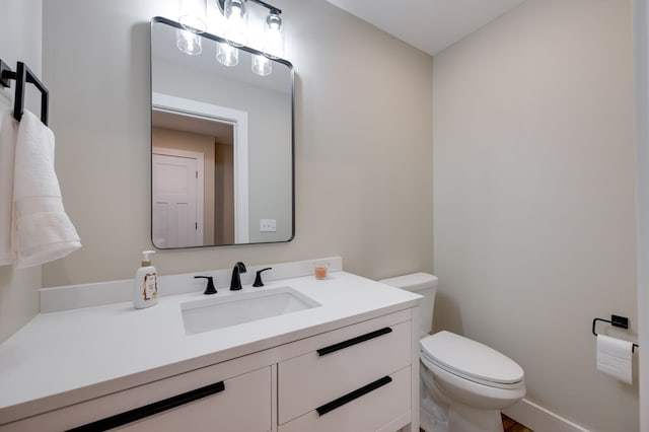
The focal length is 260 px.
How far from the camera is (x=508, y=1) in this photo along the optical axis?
5.03 ft

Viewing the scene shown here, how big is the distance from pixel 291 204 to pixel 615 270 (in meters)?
1.57

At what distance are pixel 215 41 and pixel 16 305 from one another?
1.21 m

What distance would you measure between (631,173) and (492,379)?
1113 mm

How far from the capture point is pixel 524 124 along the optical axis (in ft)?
5.03

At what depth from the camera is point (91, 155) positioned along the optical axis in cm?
97

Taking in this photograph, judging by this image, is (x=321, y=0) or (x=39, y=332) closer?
(x=39, y=332)

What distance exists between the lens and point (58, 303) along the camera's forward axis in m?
0.90

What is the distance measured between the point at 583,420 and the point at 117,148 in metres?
2.49

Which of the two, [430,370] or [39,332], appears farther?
[430,370]

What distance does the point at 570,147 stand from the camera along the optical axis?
136 centimetres

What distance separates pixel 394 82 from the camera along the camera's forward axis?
1847 mm

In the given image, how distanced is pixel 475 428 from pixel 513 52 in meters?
2.10

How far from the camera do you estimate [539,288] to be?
4.82 feet

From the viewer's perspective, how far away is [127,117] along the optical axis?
1034 mm

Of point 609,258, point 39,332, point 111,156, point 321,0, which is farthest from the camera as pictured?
point 321,0

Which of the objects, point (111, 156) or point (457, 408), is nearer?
point (111, 156)

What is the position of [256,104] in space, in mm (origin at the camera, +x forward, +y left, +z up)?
(1324, 347, 563)

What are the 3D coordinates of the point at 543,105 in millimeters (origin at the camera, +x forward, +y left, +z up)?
(1459, -1221, 615)

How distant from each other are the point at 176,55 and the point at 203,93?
0.55ft

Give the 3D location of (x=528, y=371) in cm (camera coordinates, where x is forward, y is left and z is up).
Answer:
(152, -119, -91)

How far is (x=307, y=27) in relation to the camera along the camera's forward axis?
1.47m

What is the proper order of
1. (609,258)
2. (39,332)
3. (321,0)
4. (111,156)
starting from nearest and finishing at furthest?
(39,332) < (111,156) < (609,258) < (321,0)
